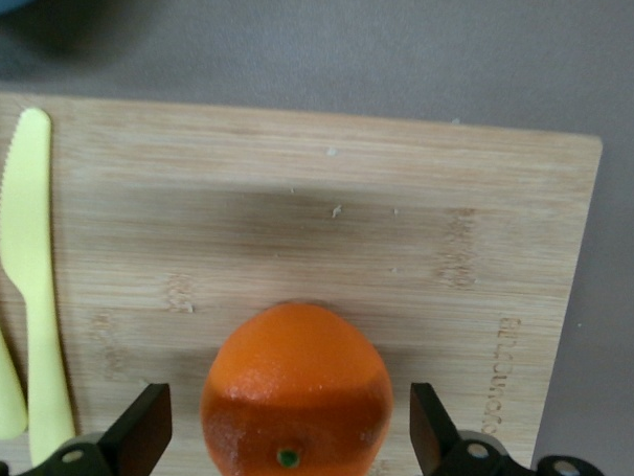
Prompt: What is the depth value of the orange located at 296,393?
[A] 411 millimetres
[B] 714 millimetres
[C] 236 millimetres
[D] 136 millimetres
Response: D

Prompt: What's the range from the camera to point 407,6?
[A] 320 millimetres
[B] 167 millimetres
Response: B

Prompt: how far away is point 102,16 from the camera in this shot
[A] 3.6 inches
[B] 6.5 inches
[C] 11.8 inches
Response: B

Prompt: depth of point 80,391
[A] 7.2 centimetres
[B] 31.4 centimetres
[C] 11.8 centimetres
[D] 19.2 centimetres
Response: D

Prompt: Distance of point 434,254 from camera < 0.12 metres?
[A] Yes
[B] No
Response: B

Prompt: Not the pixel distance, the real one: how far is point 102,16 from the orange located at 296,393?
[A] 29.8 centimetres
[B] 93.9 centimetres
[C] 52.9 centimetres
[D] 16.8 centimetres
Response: D

